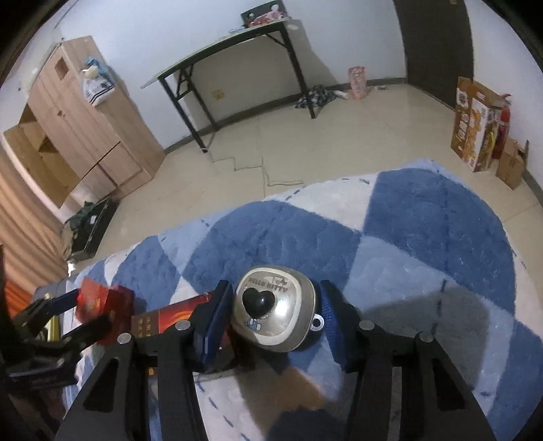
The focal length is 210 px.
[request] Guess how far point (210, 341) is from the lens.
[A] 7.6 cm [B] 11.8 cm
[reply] [A] 7.6 cm
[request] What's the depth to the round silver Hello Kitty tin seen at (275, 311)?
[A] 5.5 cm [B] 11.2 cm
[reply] [B] 11.2 cm
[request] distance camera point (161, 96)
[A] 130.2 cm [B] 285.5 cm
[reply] [A] 130.2 cm
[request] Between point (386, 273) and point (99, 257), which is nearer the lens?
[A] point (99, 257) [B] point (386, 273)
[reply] [B] point (386, 273)
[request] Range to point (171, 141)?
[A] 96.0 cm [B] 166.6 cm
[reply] [B] 166.6 cm
